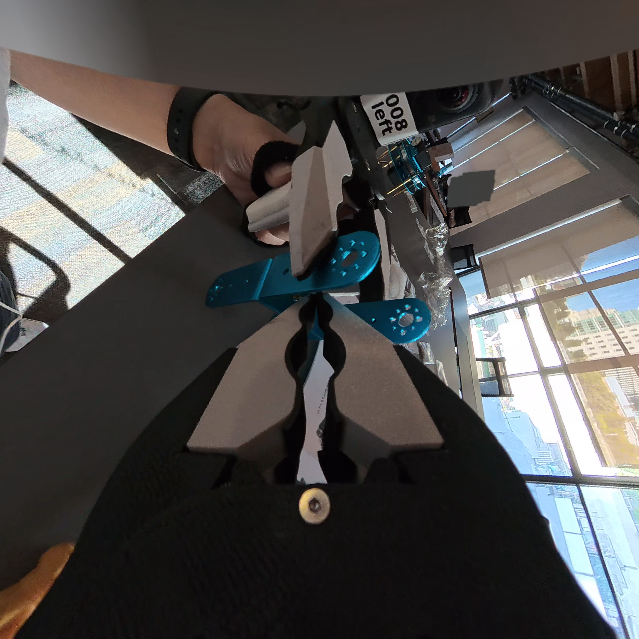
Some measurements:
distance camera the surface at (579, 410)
roughly 2.91 meters

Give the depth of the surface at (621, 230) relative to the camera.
roughly 3.63 meters

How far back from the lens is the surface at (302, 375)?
roughly 0.24 meters

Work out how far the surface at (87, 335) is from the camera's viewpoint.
roughly 0.13 meters

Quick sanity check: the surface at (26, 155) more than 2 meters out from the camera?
no

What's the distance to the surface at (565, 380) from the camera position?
roughly 3.15 meters

